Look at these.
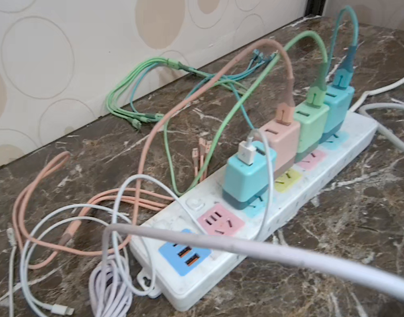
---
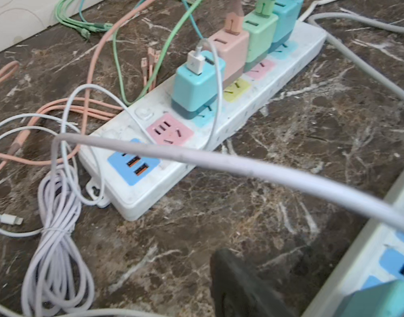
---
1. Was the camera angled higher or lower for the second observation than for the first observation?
lower
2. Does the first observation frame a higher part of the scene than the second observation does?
yes
